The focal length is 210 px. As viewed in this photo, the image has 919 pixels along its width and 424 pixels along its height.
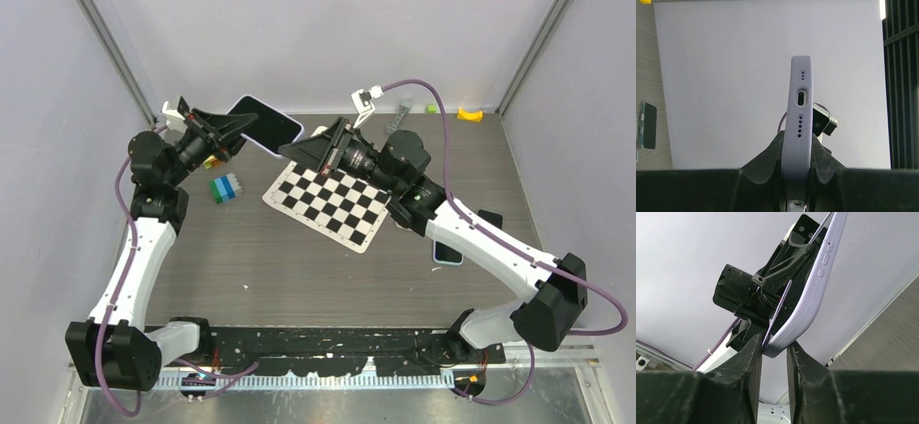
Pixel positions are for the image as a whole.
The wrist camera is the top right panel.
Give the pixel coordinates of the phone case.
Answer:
[800,112]

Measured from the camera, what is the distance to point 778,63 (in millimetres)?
875

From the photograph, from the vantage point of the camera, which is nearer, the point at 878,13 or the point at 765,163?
the point at 765,163

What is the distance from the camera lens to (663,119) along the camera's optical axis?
81.6 centimetres

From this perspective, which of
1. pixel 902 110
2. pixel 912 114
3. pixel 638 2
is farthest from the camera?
pixel 902 110

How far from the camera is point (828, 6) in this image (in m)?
0.863

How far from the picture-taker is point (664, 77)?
0.864 m

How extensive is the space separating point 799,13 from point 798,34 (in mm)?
88

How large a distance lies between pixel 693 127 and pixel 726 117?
136 mm

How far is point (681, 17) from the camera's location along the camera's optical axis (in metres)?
0.857

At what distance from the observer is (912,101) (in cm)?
234.9

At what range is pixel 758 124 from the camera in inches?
34.96

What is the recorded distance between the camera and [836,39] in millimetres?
872

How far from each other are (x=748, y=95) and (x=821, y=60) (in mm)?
339

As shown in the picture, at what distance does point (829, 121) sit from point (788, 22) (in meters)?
0.656

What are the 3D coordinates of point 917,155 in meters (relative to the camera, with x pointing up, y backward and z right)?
(-0.607, -2.362, 1.710)

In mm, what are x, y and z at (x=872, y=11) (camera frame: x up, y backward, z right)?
(413, -868, 415)

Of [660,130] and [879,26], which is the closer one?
[660,130]
